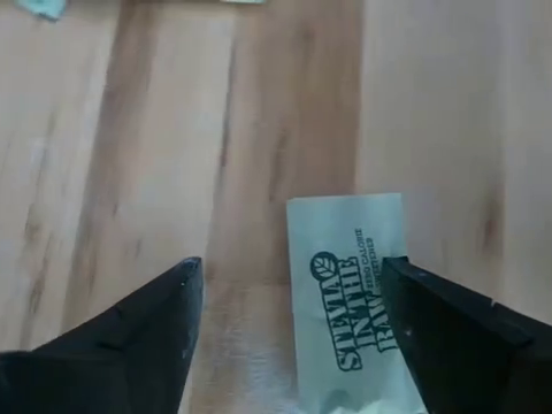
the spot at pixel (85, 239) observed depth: 3.6 inches
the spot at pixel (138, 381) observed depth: 2.4 inches
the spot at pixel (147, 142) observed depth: 3.7 inches
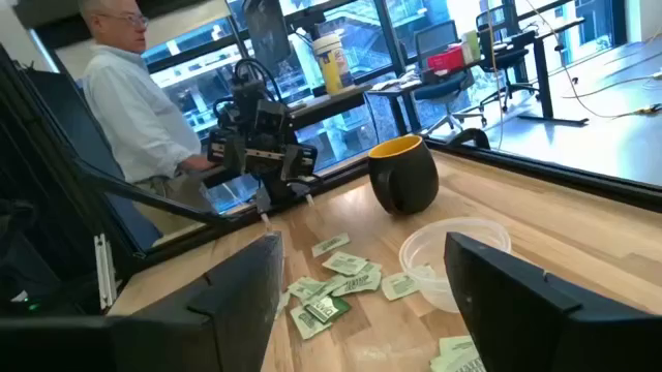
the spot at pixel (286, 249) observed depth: 22.2 inches
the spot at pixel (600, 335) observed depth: 2.0 inches
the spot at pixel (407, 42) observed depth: 118.5 inches
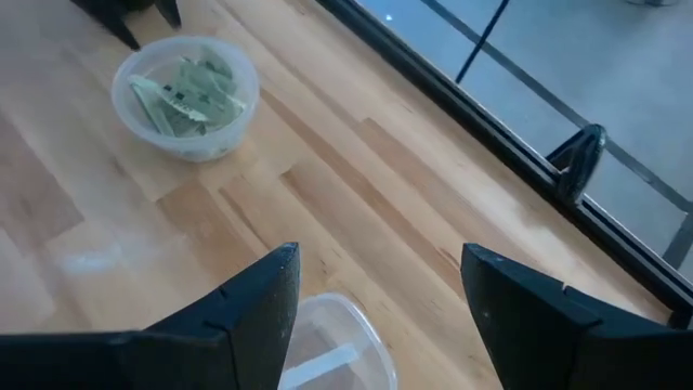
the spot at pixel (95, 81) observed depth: 12.5 inches
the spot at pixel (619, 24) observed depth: 74.8 inches
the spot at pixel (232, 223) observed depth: 11.2 inches
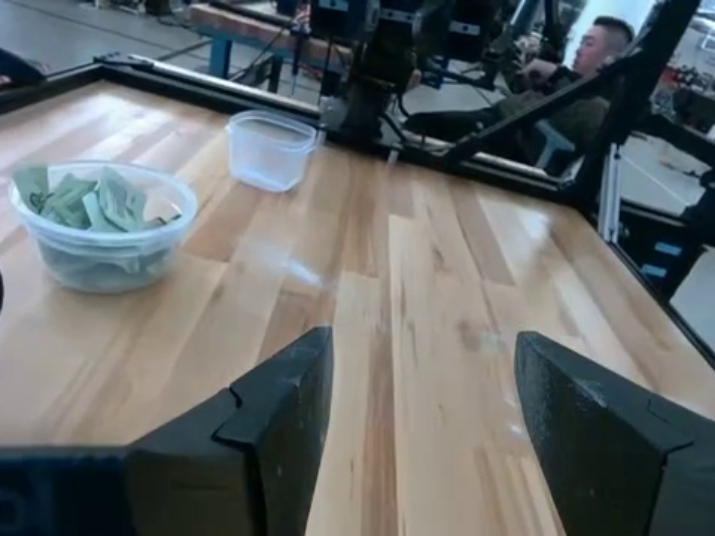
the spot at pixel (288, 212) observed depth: 19.0 inches
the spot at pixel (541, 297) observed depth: 18.3 inches
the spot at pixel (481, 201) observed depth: 26.0 inches
